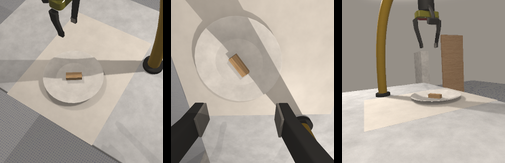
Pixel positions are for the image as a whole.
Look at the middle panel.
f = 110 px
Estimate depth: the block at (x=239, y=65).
33.1 centimetres, roughly.
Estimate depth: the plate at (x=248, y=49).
32.8 centimetres, roughly.
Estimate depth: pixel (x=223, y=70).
35.8 centimetres, roughly.
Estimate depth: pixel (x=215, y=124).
47.3 centimetres, roughly.
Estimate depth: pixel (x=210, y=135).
50.6 centimetres, roughly.
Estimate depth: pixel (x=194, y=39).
32.2 centimetres, roughly.
